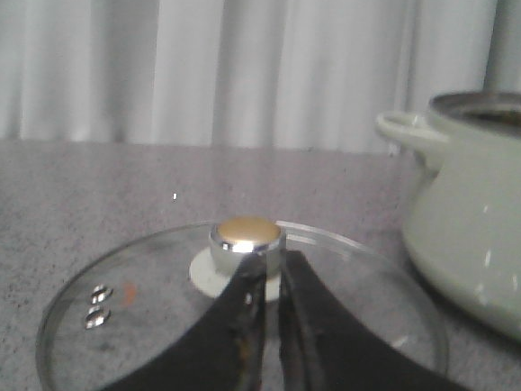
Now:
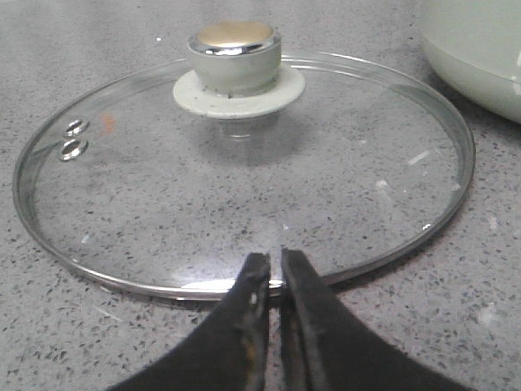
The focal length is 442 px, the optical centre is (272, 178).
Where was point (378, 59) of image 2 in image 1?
[366, 240]
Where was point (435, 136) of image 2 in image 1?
[413, 327]
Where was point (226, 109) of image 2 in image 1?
hidden
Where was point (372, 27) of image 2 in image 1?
[362, 205]
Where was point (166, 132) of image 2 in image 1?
[175, 296]
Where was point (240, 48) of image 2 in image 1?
[252, 246]
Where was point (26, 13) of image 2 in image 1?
[57, 155]
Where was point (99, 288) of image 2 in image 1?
out of view
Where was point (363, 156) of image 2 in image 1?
hidden
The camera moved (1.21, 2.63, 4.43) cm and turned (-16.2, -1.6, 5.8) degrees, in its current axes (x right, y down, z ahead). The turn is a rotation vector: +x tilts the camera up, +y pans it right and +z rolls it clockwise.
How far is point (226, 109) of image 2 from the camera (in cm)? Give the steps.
Match in image 1: hidden, so can't triangulate
Estimated depth: about 21.4 cm
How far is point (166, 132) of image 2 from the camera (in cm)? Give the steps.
Match in image 1: (175, 296)
Lens distortion: small
Corrected for the turn = (175, 296) rotated by (16.2, 1.6, -5.8) degrees = (197, 176)
Disparity in y = 176 - 132 = 44 px
Pixels from centre = 176 - 178 = -2 px
Depth = (focal length * move down - pixels from centre * move ahead) / disparity = (442 * 2.63 - (-2) * 4.43) / 44 = (1162.46 - (-8.86)) / 44 = 1171.32 / 44 = 26.6 cm
